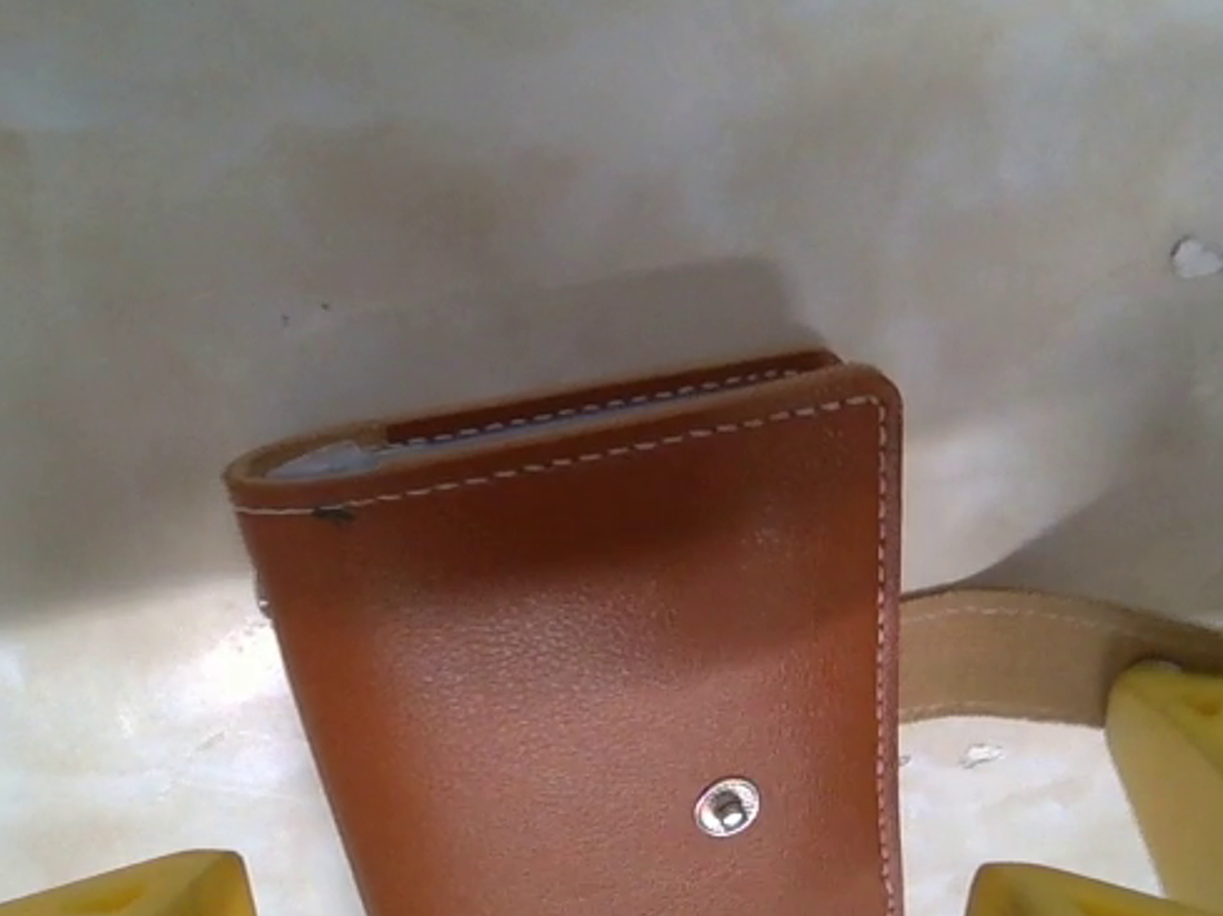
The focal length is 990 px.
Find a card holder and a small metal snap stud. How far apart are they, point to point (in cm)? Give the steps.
Card holder: at (595, 764), depth ~ 11.9 cm
Small metal snap stud: at (727, 807), depth ~ 12.5 cm
Difference across the image ~ 1.8 cm
Depth difference = 12.5 - 11.9 = 0.6 cm
Total distance = sqrt(difference across the image**2 + depth difference**2) = sqrt(1.8**2 + 0.6**2) = 1.9 cm
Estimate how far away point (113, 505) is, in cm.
11.5
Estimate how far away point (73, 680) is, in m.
0.123
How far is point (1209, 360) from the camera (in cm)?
14.0
